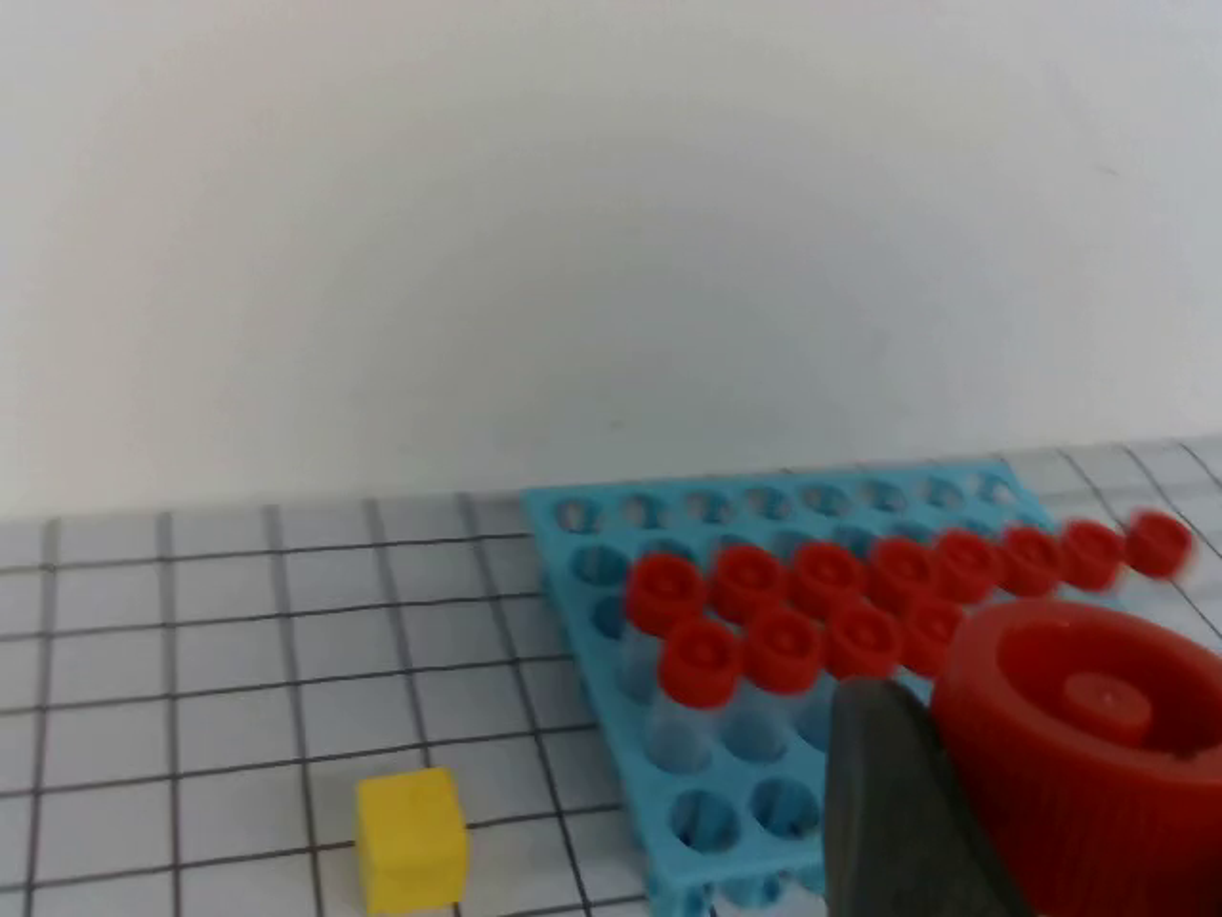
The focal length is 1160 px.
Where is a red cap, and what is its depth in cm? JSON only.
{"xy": [701, 658], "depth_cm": 42.5}
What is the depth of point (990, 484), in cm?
61.5
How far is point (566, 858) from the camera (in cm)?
47.4
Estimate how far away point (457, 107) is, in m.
0.508
